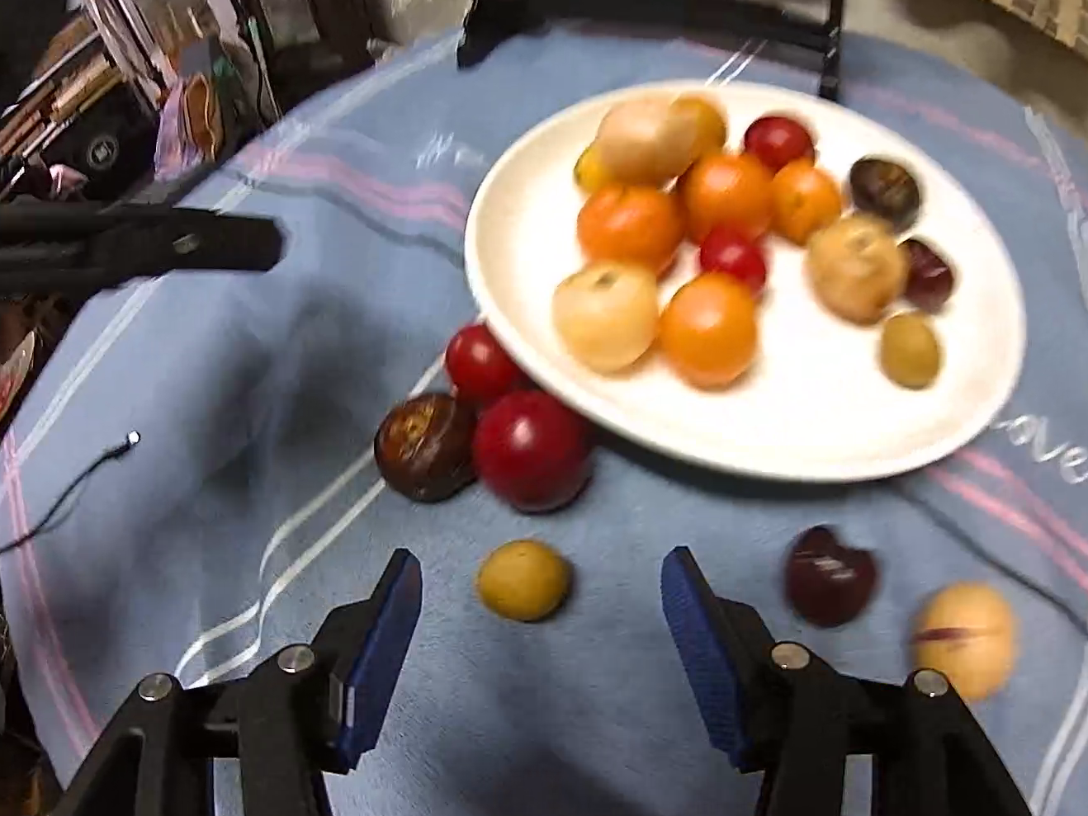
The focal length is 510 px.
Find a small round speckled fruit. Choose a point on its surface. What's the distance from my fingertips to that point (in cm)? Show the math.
Where the fingertips would meet: at (548, 570), depth ≈ 12.9 cm
Small round speckled fruit: at (525, 582), depth ≈ 14.3 cm
Ahead = object depth − fingertip depth = 14.3 − 12.9 = 1.4 cm
Right of the fingertips ≈ -0.7 cm
Down from the fingertips ≈ 0.8 cm
Total distance = √(ahead² + right² + down²) = √(1.4² + (-0.7)² + 0.8²) = 1.8 cm
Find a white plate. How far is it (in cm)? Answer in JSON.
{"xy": [814, 410], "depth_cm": 16.6}
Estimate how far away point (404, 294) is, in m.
0.234
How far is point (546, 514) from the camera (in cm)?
17.2
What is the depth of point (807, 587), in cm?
12.9
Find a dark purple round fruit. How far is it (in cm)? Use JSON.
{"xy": [929, 287], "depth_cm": 16.2}
